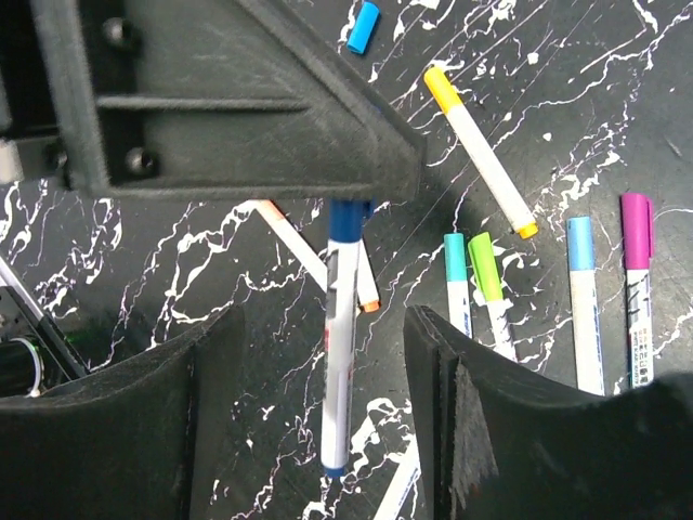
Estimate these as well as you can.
Q: Rotate the picture so its right edge becomes the top. Is the blue cap at (580, 246) now above or below the yellow-capped pen at (470, 135)?
A: Above
Q: With x counting up from the image's left edge, would assigning the blue cap at (580, 246)'s x to the yellow-capped pen at (470, 135) by mistake give an x that is too large or too small?
A: Too large
Q: When adding a border on one side to centre the green cap at (484, 265), which side is left without a border, right or left?
A: Left
